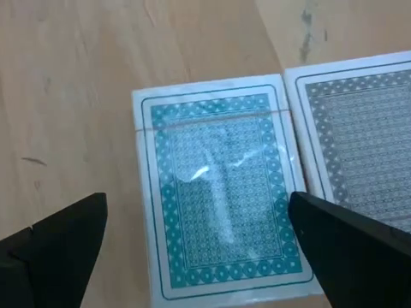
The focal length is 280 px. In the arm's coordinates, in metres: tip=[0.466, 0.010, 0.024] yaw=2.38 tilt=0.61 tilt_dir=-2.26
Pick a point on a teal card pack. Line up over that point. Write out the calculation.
Teal card pack: at (222, 185)
Where the gripper would land: (197, 202)
Gap right in the image ≈ 0.010 m
Gap up in the image ≈ 0.007 m
Image right, in the arm's axes = (cos(yaw), sin(yaw)) = (cos(2.38), sin(2.38)) = (-0.724, 0.690)
Image up, in the arm's axes = (-sin(yaw), cos(yaw)) = (-0.690, -0.724)
Move = gap right * image right + gap up * image up = 0.010 * (-0.724, 0.690) + 0.007 * (-0.690, -0.724) = (-0.012, 0.002) m
Goal = tip + move = (0.466, 0.010) + (-0.012, 0.002) = (0.454, 0.012) m
Distance to move = sqrt((-0.012)^2 + 0.002^2) = 0.012 m
Lined up to begin with (within 0.02 m)? 0.012 < 0.02, so yes
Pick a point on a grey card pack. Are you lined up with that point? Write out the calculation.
Grey card pack: at (376, 140)
Where the gripper would land: (197, 202)
Gap right in the image ≈ 0.075 m
Gap up in the image ≈ 0.026 m
Image right, in the arm's axes = (cos(yaw), sin(yaw)) = (cos(2.38), sin(2.38)) = (-0.724, 0.690)
Image up, in the arm's axes = (-sin(yaw), cos(yaw)) = (-0.690, -0.724)
Move = gap right * image right + gap up * image up = 0.075 * (-0.724, 0.690) + 0.026 * (-0.690, -0.724) = (-0.072, 0.033) m
Goal = tip + move = (0.466, 0.010) + (-0.072, 0.033) = (0.394, 0.043) m
Distance to move = sqrt((-0.072)^2 + 0.033^2) = 0.079 m
Lined up (within 0.02 m)? 0.079 >= 0.02, so no
